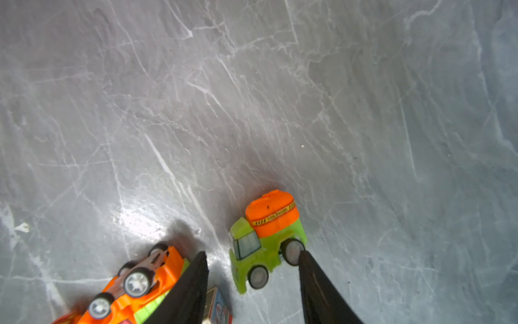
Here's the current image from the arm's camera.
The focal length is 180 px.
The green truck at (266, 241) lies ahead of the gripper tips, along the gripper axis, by 0.8 centimeters.
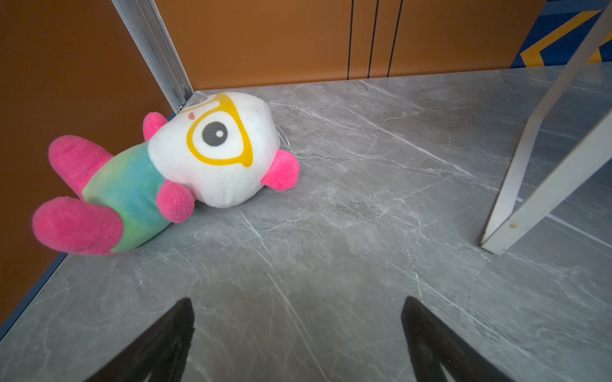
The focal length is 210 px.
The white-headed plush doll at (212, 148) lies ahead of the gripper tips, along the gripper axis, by 10.1 centimeters.
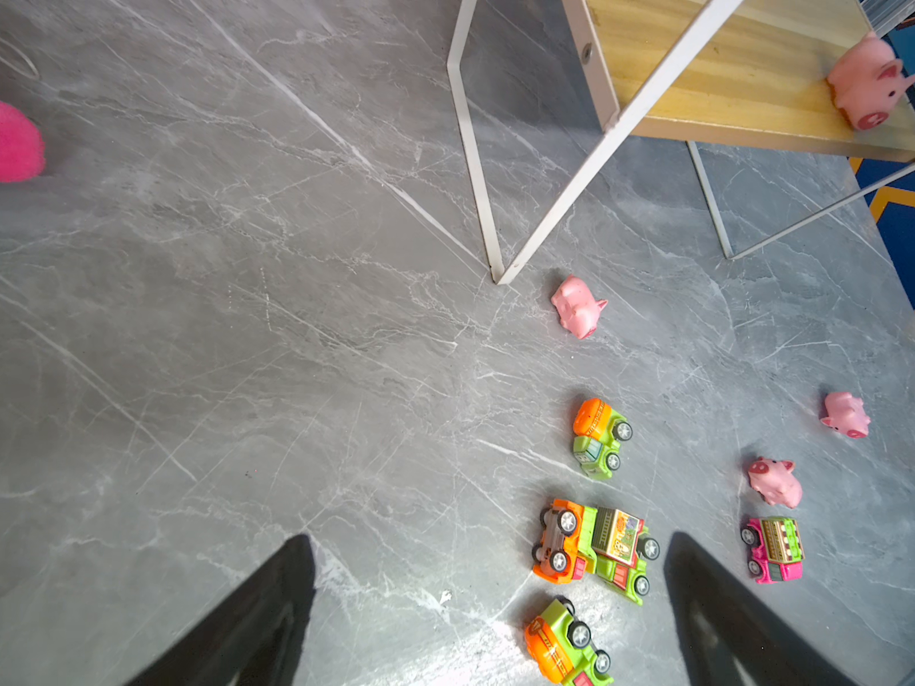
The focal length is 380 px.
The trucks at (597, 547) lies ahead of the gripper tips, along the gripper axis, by 11.0 centimeters.
